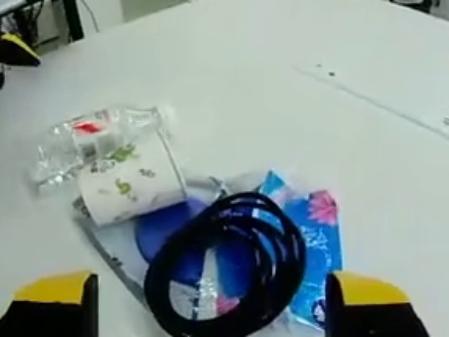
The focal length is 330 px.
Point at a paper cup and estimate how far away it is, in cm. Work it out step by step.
Location: (136, 181)
Endpoints: (115, 151), (143, 212)
Size in pixels = √((143 − 115)² + (212 − 151)²) = 67 px
True size ≈ 5.5 cm
Distance = focal length × true size ÷ size in pixels = 330 × 5.5 ÷ 67 = 27.1 cm
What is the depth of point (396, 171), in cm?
31.3
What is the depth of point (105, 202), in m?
0.249
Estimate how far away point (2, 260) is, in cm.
25.4
